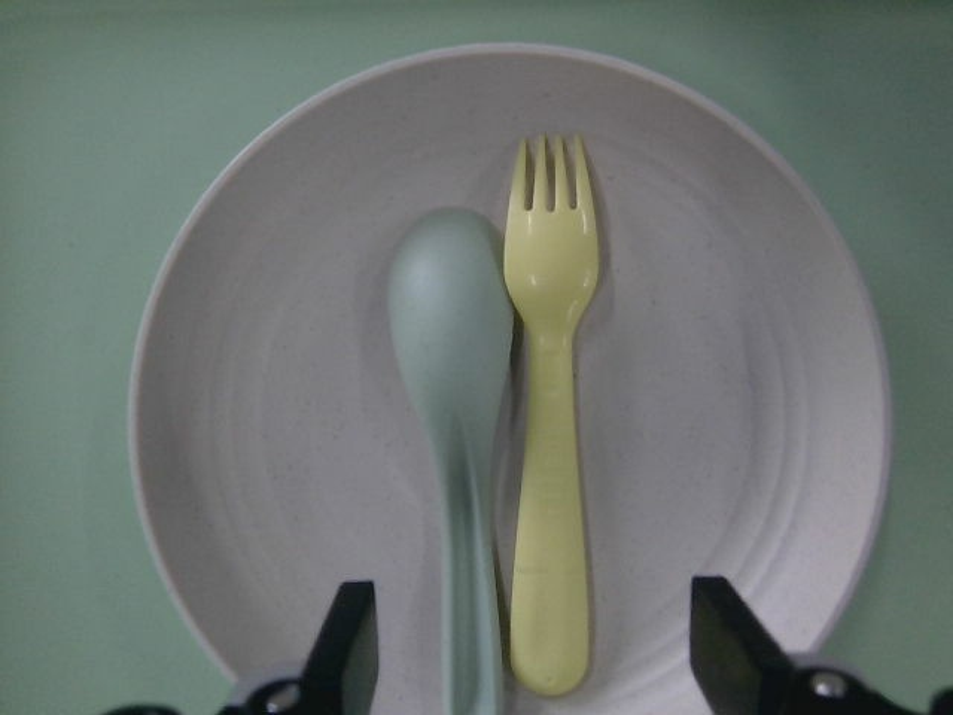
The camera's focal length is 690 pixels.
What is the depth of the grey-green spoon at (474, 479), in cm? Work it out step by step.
Physical size ≈ 13.6 cm
Opposite edges: (436, 211), (503, 680)
Size in pixels = √((503 - 436)² + (680 - 211)²) = 474 px
Distance = focal length · physical size / size in pixels = 690 · 13.6 / 474 = 19.8 cm
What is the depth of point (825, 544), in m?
0.190
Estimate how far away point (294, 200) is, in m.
0.195
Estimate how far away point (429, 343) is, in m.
0.196
